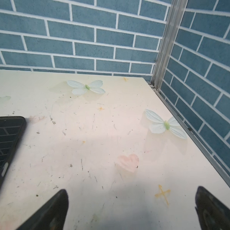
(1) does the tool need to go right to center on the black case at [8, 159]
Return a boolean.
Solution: false
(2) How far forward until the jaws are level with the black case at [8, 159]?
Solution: Around 0.078 meters to go.
